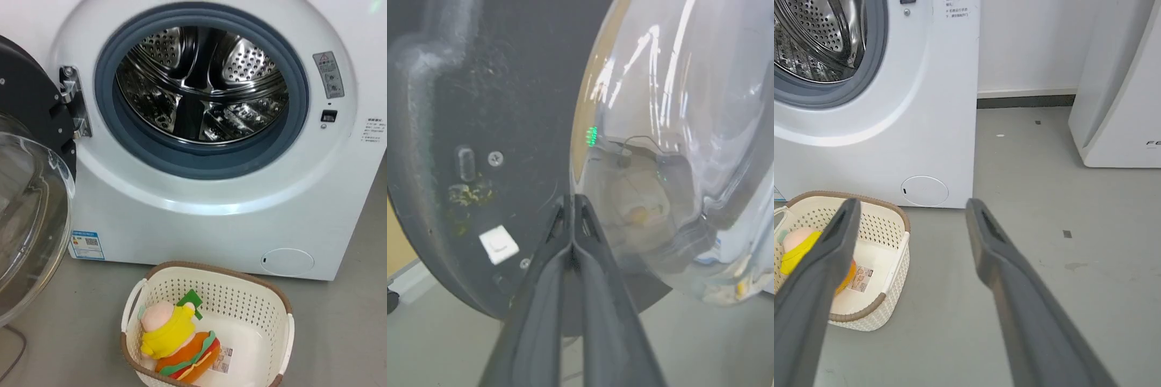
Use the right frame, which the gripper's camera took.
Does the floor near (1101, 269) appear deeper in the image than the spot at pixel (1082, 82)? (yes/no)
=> no
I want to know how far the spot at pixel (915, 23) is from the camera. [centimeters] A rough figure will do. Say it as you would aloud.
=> thirty-seven centimetres
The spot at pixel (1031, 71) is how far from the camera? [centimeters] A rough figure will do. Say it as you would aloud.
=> ninety-three centimetres
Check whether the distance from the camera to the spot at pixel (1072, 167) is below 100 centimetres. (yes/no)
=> yes
